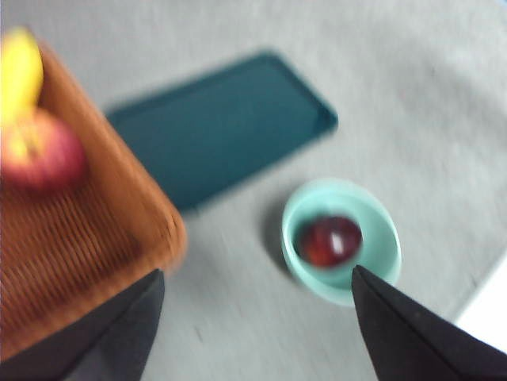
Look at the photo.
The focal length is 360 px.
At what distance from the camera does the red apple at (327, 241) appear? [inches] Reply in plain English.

13.5 inches.

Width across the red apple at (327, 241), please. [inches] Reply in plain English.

Roughly 2.4 inches.

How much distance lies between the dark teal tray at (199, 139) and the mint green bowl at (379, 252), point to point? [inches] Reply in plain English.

Close to 9.4 inches.

